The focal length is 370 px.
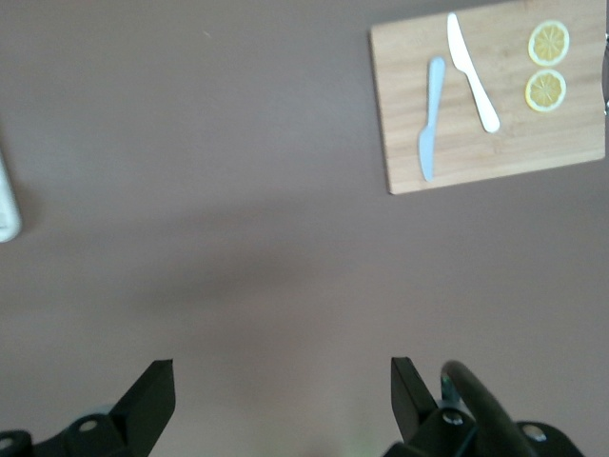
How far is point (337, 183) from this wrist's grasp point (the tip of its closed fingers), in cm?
42.0

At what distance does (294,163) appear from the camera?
551 millimetres

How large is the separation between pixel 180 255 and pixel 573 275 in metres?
0.637

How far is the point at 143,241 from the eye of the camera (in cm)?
57.0

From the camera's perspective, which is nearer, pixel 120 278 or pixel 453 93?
pixel 453 93

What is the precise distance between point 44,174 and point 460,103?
624mm

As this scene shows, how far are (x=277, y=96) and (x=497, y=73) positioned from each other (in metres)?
0.319

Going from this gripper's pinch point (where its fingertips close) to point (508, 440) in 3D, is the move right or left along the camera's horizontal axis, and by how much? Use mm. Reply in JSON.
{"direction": "right", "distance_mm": 59}

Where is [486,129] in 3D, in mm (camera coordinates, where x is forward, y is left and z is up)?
(541, -266, 149)

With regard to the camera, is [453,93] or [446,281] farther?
[446,281]

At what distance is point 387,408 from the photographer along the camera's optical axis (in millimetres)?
640

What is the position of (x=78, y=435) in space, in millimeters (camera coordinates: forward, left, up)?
(99, 62, -56)

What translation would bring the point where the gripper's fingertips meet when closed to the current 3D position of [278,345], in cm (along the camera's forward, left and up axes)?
(44.7, 3.6, -13.1)

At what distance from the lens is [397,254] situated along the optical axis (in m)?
0.584

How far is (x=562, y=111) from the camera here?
540 millimetres

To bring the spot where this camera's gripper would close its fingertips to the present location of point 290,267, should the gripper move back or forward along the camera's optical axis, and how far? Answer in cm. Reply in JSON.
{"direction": "forward", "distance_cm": 42.0}

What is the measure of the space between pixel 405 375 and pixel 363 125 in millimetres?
465

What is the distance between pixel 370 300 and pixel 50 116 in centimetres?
55.5

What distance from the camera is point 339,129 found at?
54.3 cm

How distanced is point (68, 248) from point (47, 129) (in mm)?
180

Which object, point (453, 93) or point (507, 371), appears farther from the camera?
point (507, 371)

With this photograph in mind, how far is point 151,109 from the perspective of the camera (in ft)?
1.740

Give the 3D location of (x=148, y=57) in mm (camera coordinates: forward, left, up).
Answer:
(516, 223, 244)

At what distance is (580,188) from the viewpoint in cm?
57.0

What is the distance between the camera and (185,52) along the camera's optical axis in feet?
1.694
